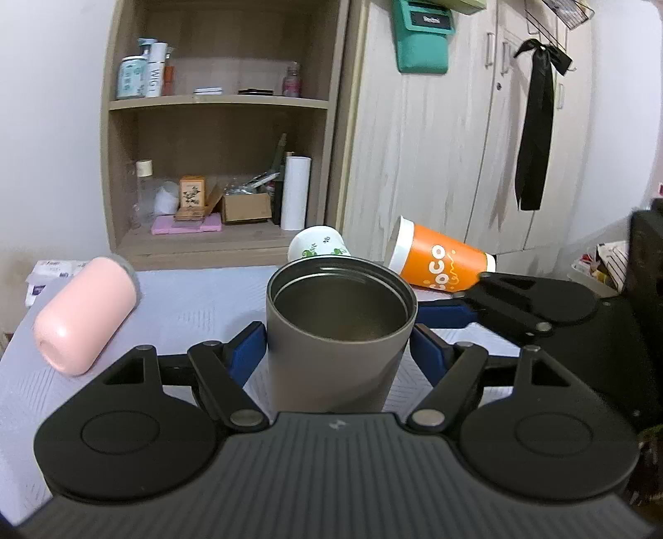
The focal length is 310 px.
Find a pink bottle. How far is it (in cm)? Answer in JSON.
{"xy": [107, 294], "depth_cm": 20.8}
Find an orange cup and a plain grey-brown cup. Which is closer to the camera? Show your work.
Orange cup: at (424, 257), depth ≈ 34.8 cm
Plain grey-brown cup: at (342, 317), depth ≈ 17.7 cm
Comparison: 17.7 < 34.8
Closer: plain grey-brown cup
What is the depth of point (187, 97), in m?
0.49
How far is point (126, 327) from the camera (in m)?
0.24
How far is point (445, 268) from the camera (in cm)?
35.0
